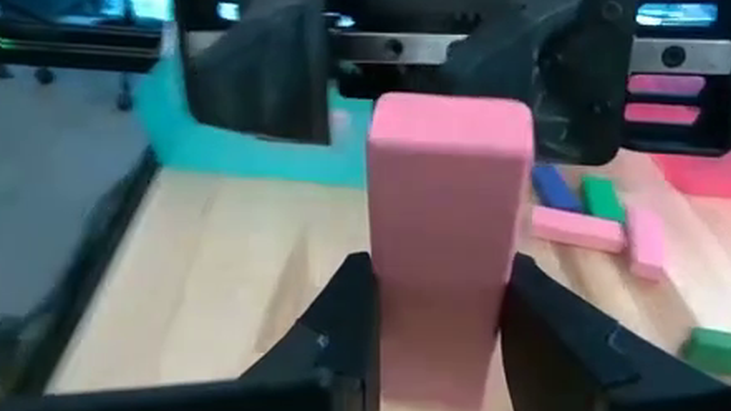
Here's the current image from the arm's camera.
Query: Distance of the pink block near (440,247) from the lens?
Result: Estimated at 89 millimeters.
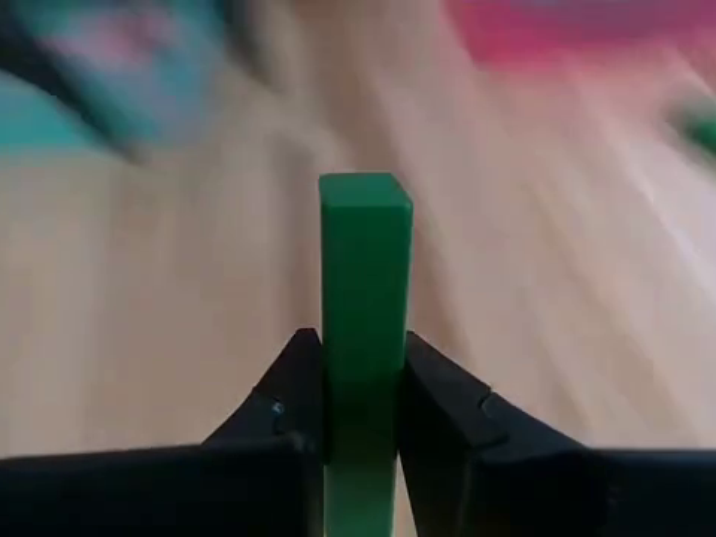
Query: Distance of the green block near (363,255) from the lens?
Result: Estimated at 77 millimeters.
